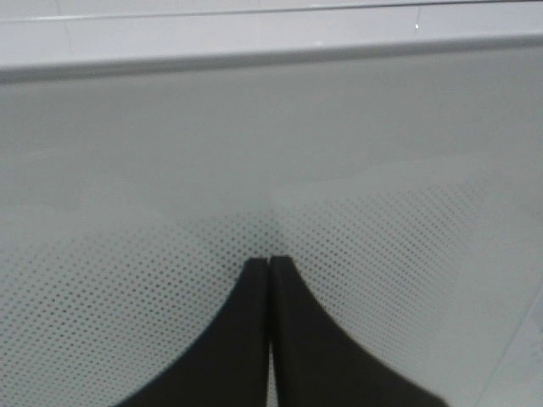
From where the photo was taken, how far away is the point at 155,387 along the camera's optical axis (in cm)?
6.4

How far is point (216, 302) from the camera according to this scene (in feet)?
0.507

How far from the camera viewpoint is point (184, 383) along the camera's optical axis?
64 mm

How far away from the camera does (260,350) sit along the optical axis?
0.250ft

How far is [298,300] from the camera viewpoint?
0.301ft

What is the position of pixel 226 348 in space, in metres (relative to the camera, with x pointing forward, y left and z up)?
(0.075, 0.008, -0.029)

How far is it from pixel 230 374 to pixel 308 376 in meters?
0.012

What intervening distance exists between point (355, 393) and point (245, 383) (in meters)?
0.016

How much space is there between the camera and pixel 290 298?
92 mm

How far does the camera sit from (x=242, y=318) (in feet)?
0.280

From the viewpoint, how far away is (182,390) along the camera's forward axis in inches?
2.45

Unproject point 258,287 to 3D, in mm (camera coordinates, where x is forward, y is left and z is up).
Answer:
(98, 3, -24)

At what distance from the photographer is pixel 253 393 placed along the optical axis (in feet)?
0.201

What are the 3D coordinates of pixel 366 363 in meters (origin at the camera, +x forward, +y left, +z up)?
(0.069, -0.016, -0.029)
